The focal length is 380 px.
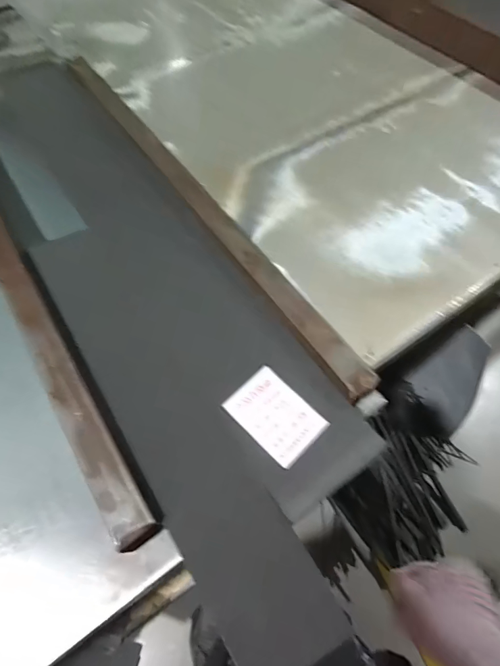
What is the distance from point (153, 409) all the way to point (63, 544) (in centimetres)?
21.1

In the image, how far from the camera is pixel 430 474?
123.3 centimetres

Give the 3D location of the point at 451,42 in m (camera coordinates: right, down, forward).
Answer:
(0.507, -0.734, 0.961)

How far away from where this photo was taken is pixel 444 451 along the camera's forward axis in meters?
1.253

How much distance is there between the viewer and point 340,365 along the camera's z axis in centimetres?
47.2

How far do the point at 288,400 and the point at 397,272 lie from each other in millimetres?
323

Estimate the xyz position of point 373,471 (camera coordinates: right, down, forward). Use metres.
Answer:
(0.367, 0.413, 1.132)

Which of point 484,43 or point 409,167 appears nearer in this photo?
point 409,167

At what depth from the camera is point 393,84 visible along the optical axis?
906 mm

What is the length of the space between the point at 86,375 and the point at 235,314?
10.67 inches

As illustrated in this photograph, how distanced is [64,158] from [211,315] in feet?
1.348

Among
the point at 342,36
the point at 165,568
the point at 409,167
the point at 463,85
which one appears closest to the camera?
the point at 165,568

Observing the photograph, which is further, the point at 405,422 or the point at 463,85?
the point at 405,422

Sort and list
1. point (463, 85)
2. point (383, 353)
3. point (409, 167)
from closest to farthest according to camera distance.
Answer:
1. point (383, 353)
2. point (409, 167)
3. point (463, 85)

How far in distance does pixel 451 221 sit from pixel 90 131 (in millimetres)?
668

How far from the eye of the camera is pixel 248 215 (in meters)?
0.684

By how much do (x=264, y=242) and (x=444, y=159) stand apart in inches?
17.51

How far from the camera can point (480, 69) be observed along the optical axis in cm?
92.2

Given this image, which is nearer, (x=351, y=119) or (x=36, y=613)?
(x=36, y=613)

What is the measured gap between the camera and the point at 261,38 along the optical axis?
1.015 m

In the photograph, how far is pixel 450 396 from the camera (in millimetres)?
1238

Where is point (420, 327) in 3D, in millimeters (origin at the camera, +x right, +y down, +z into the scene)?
(253, -8, 565)

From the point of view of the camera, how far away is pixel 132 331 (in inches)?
22.94
